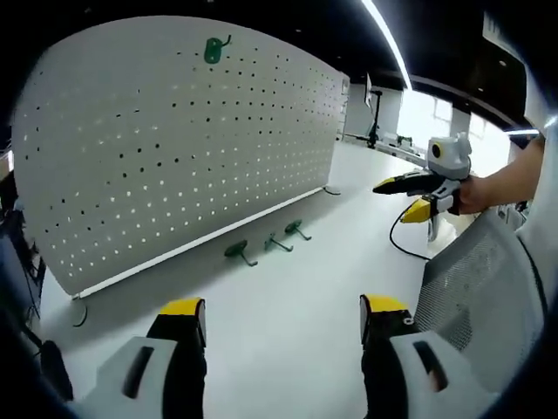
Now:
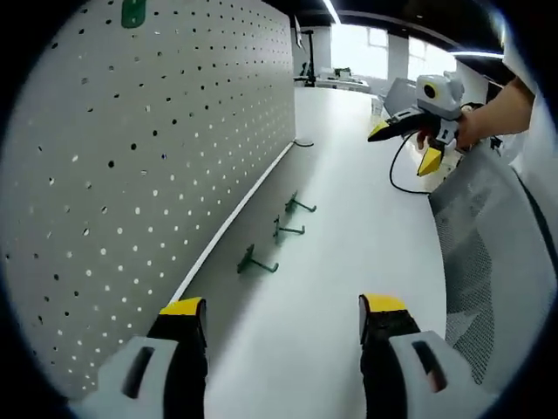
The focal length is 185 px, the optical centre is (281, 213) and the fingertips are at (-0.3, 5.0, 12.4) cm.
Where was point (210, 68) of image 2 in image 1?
[259, 105]
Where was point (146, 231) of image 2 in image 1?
[160, 198]
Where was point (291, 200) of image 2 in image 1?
[293, 225]
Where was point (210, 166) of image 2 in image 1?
[228, 178]
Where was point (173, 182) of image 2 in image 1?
[193, 177]
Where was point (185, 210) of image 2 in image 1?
[195, 201]
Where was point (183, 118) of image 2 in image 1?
[225, 135]
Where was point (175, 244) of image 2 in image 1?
[177, 220]
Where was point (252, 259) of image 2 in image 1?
[240, 252]
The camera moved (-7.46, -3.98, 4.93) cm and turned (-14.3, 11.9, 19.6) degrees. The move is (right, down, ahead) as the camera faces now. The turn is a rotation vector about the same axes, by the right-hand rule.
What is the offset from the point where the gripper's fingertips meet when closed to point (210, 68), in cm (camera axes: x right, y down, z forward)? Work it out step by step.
In image 1: (259, 105)
Lens distortion: too large to triangulate
Depth ≈ 15.8 cm
Right of the camera ≈ -8.5 cm
Down from the camera ≈ -17.3 cm
Offset = (right, down, depth) - fingertips = (-8.5, -17.3, 15.8) - (-0.3, 5.0, 12.4) = (-8.2, -22.3, 3.4) cm
Between the fingers? no
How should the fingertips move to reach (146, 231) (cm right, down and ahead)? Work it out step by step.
In image 1: (160, 198)
Lens distortion: too large to triangulate
Depth ≈ 14.5 cm
Right of the camera ≈ -13.3 cm
Down from the camera ≈ 1.8 cm
Offset = (right, down, depth) - fingertips = (-13.3, 1.8, 14.5) - (-0.3, 5.0, 12.4) = (-13.0, -3.2, 2.1) cm
Between the fingers? no
